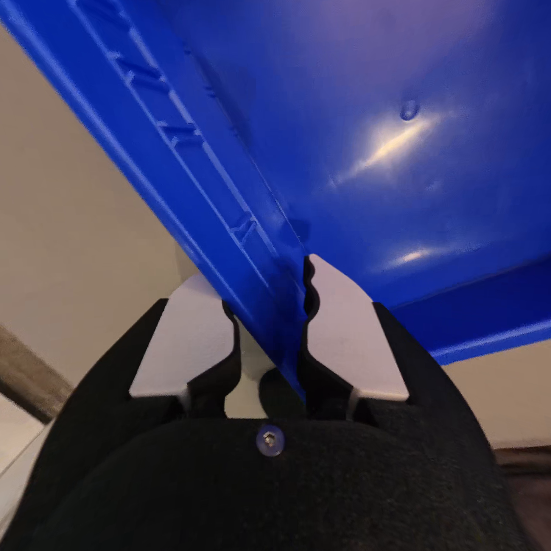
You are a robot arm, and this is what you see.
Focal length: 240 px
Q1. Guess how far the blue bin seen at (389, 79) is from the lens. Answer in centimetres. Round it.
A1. 13 centimetres

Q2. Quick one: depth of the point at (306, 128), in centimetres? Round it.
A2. 15 centimetres

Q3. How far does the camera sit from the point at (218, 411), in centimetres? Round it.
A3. 6 centimetres

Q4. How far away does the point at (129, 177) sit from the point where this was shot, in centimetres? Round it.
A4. 7 centimetres

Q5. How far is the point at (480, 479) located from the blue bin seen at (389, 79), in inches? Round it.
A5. 7 inches

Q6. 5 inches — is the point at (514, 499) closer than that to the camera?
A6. no

